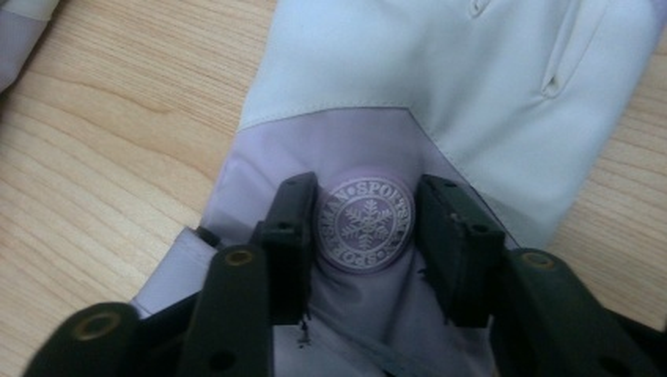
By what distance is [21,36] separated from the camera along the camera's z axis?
0.459 feet

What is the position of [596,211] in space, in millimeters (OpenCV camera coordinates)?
(87, 8, 112)

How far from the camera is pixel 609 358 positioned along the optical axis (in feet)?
0.152

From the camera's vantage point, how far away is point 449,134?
0.333ft

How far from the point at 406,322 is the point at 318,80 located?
7.4 centimetres

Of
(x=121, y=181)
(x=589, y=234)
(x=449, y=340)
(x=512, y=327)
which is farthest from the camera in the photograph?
(x=121, y=181)

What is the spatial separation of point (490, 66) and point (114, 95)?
5.72 inches

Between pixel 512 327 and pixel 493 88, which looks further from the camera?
pixel 493 88

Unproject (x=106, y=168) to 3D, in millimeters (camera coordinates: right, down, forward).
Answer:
(-92, -8, 138)

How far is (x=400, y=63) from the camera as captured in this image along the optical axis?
0.347ft

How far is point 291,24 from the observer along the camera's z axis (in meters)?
0.109

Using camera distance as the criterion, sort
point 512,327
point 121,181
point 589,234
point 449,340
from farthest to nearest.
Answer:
point 121,181 → point 589,234 → point 449,340 → point 512,327

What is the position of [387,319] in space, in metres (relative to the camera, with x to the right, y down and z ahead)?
(0.015, 0.036, 0.092)

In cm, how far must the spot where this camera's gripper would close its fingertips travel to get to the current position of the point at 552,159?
6.8

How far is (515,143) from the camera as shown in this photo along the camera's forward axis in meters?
0.104

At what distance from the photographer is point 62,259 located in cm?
13.5

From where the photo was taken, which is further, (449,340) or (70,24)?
(70,24)

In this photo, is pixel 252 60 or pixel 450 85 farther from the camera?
pixel 252 60

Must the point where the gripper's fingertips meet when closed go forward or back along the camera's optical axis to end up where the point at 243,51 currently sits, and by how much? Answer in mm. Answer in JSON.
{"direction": "forward", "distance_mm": 25}

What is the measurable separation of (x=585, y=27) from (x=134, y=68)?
17.4 cm

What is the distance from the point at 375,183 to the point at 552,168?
6.9 centimetres

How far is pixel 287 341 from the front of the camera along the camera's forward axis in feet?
0.271

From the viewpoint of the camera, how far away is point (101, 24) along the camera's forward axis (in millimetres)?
149

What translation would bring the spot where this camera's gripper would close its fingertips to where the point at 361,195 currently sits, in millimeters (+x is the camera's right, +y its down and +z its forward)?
(-2, -5, -23)

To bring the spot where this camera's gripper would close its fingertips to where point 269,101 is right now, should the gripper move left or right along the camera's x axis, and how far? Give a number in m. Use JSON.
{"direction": "left", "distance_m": 0.028}

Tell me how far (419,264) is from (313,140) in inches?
1.81

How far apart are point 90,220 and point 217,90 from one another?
7.3 cm
